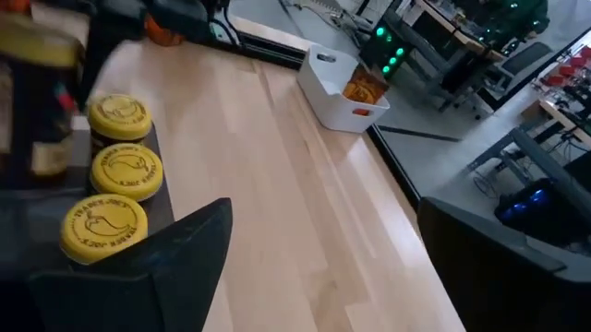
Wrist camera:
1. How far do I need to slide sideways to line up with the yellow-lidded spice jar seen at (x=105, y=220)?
13.6 cm left to line up with the yellow-lidded spice jar seen at (x=105, y=220).
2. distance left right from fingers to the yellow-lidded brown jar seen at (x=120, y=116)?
About 16.3 cm left, I think.
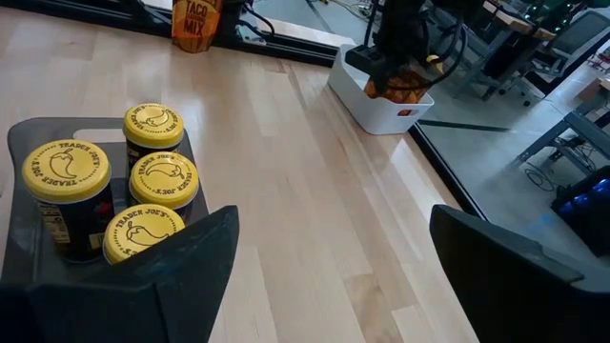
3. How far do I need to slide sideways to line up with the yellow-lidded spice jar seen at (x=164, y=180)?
11.7 cm left to line up with the yellow-lidded spice jar seen at (x=164, y=180).
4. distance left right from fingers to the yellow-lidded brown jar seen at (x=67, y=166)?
About 17.7 cm left, I think.
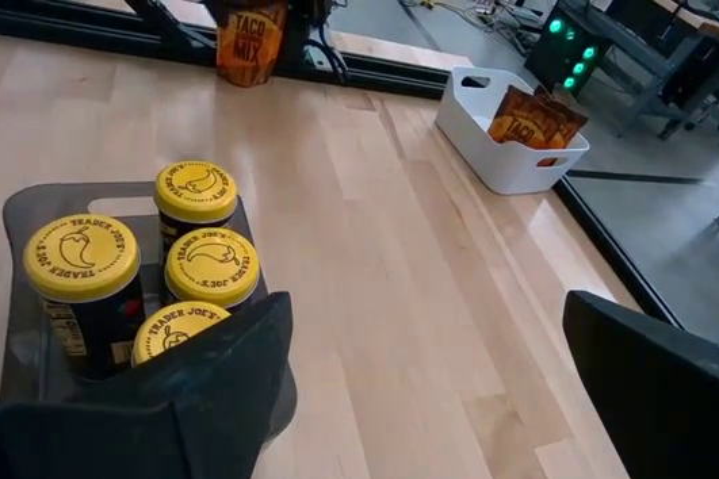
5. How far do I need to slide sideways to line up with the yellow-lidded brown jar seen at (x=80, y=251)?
16.7 cm left to line up with the yellow-lidded brown jar seen at (x=80, y=251).
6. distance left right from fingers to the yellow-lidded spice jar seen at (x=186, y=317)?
About 10.9 cm left, I think.
